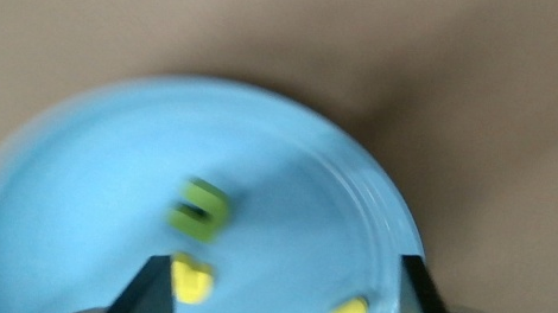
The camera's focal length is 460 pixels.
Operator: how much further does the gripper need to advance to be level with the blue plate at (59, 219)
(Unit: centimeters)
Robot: 3.5 cm
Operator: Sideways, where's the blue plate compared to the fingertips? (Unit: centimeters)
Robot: 10.1 cm left
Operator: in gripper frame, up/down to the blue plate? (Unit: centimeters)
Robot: 0.6 cm up
